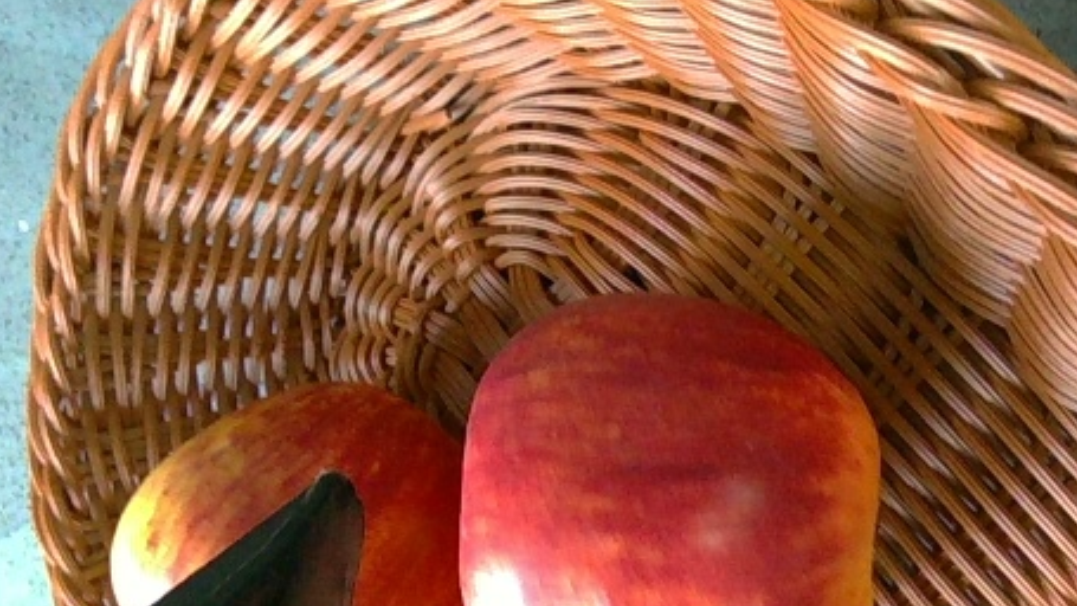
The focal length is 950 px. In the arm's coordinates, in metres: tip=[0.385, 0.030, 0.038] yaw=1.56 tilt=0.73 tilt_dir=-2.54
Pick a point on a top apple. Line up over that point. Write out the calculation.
Top apple: at (673, 521)
Going straight down, the gripper lands at: (830, 474)
Offset right in the image ≈ -0.017 m
Offset up in the image ≈ -0.006 m
Image right, in the arm's axes = (cos(yaw), sin(yaw)) = (cos(1.56), sin(1.56)) = (0.011, 1.000)
Image up, in the arm's axes = (-sin(yaw), cos(yaw)) = (-1.000, 0.011)
Move = offset right · image right + offset up · image up = -0.017 · (0.011, 1.000) + (-0.006) · (-1.000, 0.011) = (0.006, -0.017) m
Goal = tip + move = (0.385, 0.030) + (0.006, -0.017) = (0.391, 0.013) m
Length of the move = √(0.006² + (-0.017)²) = 0.018 m
Lined up before moving (within 0.02 m)? 0.018 < 0.02, so yes
